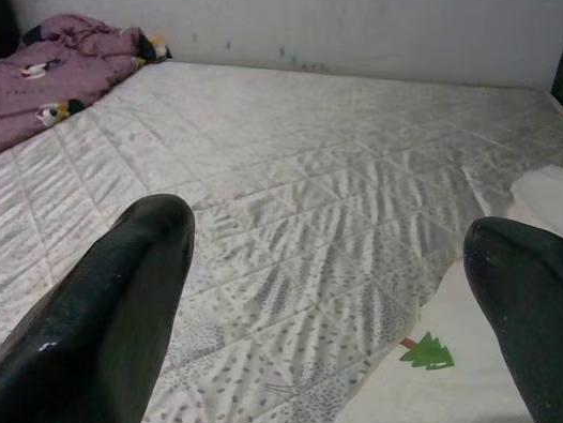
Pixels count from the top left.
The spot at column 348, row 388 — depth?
48.7 cm
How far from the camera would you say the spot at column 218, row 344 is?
53.8 cm
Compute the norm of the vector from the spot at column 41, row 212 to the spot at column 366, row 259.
55.6 cm
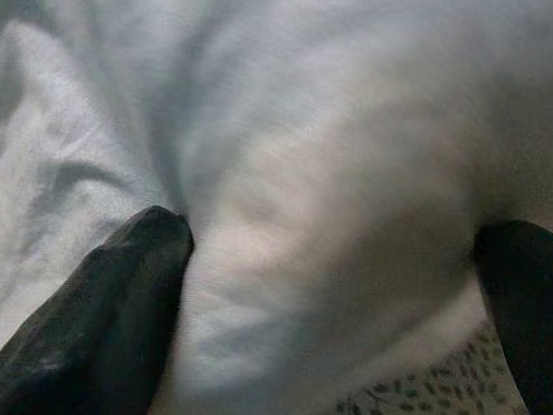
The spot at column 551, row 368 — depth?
7.0 cm
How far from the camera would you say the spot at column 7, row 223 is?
11.8 cm
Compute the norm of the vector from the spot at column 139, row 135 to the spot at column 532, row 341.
8.5 cm
